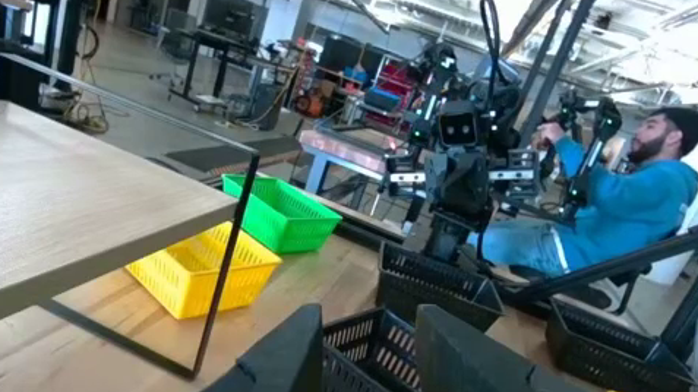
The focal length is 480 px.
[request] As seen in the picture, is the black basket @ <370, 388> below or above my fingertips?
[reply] below
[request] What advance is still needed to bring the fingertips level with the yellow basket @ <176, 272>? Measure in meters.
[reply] approx. 0.279 meters
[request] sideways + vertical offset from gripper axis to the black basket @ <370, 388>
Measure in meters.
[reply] right: 0.016 meters, down: 0.160 meters
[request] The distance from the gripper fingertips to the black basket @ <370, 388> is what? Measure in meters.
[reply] approx. 0.250 meters
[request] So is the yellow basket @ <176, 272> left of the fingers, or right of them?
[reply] left
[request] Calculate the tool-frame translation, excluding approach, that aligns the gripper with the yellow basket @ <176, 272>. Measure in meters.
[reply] left: 0.147 meters, down: 0.106 meters
